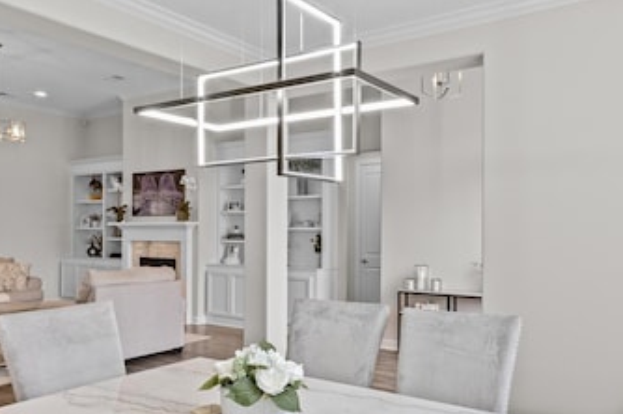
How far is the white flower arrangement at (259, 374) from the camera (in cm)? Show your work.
Edge pixels: (200, 386), (306, 386)
True size ≈ 30.6 cm
Apparent size = 306 − 200 = 106 px
Focal length ≈ 600 px
Distance from the camera = focal length × true size / apparent size = 600 × 30.6 / 106 = 173.2 cm
